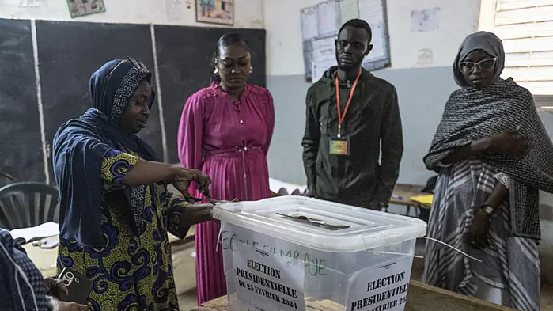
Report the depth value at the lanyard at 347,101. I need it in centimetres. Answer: I'd estimate 258.1 cm.
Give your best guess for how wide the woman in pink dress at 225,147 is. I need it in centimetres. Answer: Maybe 36.7 cm.
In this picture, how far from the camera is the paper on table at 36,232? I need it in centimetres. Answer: Around 282.9 cm.
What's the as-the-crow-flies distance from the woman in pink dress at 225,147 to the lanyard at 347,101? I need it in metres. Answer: I'd say 0.555 m.
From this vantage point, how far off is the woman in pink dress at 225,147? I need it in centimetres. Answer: About 252.2 cm.
